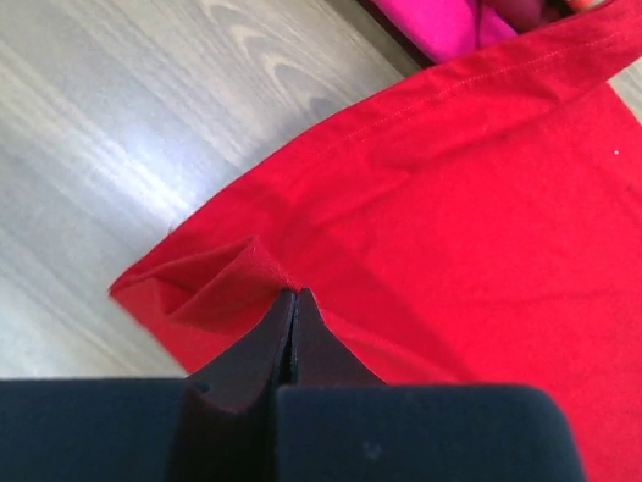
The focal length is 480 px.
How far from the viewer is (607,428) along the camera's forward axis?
0.33m

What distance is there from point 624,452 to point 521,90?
0.27 metres

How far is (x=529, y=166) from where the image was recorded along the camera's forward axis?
0.31 meters

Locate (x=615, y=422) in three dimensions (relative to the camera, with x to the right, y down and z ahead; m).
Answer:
(0.206, 0.127, 0.333)

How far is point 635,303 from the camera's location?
339mm

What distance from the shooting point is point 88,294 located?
233 millimetres

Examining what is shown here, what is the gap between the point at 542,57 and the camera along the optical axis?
0.764 ft

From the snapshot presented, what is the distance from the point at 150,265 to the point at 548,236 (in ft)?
0.81

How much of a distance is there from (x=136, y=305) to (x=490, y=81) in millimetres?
212

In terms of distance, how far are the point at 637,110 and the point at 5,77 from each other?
39.6 cm

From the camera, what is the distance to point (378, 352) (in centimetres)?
27.6

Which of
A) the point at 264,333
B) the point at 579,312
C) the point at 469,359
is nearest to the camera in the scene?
the point at 264,333

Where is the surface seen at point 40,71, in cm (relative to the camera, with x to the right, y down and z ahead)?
(-13.5, -8.2, 22.7)

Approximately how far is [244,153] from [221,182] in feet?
0.07

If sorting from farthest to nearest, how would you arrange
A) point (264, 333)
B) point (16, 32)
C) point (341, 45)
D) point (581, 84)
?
point (341, 45)
point (581, 84)
point (16, 32)
point (264, 333)

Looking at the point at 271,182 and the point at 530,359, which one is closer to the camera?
the point at 271,182

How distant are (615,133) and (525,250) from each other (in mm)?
111

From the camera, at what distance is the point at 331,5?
0.27m

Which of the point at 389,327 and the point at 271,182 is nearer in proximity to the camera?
the point at 271,182

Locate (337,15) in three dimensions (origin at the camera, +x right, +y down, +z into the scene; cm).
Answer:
(1.0, -13.0, 27.3)

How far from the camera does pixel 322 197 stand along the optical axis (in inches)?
10.29

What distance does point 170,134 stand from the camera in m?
0.24
